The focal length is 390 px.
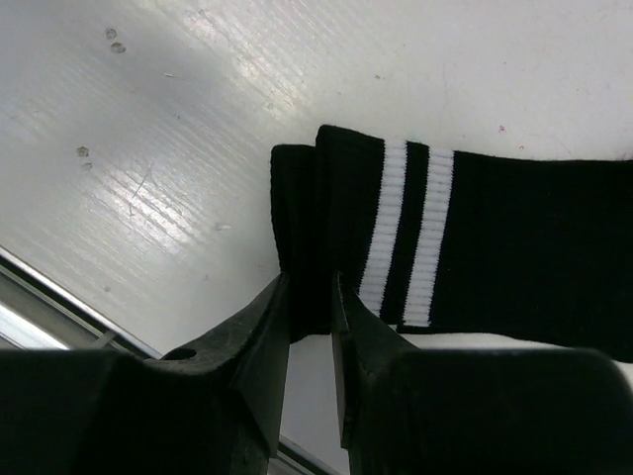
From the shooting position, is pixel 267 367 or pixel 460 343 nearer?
pixel 267 367

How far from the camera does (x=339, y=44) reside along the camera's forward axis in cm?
14.7

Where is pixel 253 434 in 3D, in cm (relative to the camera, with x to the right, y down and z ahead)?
(-1.6, 4.4, 8.5)

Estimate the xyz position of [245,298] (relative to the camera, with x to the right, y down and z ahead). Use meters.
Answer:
(-0.031, 0.025, 0.154)

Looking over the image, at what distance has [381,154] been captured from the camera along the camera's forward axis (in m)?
0.149

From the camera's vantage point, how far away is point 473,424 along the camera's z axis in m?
0.030

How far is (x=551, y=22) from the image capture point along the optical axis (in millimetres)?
157

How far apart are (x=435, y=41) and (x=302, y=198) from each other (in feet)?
0.267

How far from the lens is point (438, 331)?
0.163m

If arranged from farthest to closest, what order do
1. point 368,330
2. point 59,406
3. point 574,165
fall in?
point 574,165
point 368,330
point 59,406

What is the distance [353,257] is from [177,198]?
7.0 cm

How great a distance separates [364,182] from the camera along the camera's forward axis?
14.8 centimetres

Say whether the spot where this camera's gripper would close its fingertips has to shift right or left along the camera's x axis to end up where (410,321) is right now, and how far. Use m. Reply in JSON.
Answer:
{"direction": "right", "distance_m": 0.041}

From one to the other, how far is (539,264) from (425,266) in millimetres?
51

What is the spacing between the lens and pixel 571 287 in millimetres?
167

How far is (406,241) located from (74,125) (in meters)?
0.130

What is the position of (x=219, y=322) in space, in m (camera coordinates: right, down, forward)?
(-0.042, 0.034, 0.153)

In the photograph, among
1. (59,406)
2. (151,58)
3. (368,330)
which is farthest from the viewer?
(151,58)

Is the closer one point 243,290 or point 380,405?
point 380,405

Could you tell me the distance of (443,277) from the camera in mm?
159

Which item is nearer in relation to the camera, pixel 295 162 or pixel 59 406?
pixel 59 406

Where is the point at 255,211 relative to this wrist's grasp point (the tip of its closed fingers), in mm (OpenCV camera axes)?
(-21, -28, 1)

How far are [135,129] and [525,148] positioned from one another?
155 mm

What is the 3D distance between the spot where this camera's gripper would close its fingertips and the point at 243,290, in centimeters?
2.7

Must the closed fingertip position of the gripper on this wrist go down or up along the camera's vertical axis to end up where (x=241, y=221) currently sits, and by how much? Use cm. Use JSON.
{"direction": "up", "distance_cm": 2.4}

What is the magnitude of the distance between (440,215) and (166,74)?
0.383 feet

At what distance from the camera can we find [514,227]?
0.161 meters
